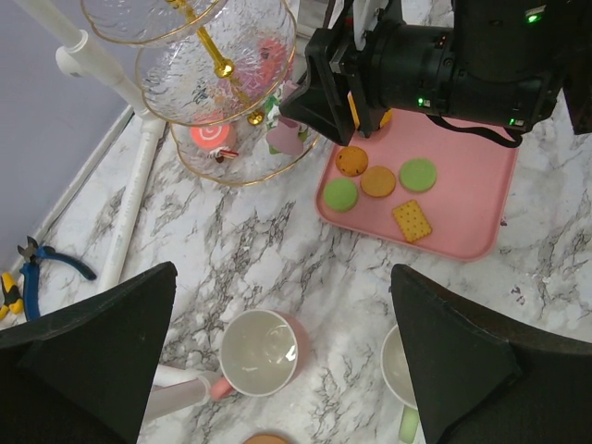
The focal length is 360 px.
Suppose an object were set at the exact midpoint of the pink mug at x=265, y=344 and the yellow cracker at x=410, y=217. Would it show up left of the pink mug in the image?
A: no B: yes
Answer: A
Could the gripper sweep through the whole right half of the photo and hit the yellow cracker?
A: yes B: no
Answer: A
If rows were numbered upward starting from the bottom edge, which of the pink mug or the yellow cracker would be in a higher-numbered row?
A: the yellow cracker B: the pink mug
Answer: A
